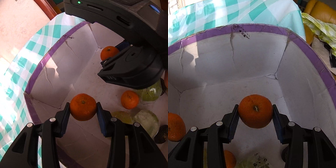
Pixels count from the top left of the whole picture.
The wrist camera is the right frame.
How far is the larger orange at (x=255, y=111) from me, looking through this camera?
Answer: 9.4 centimeters
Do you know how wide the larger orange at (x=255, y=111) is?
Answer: 4.1 centimeters
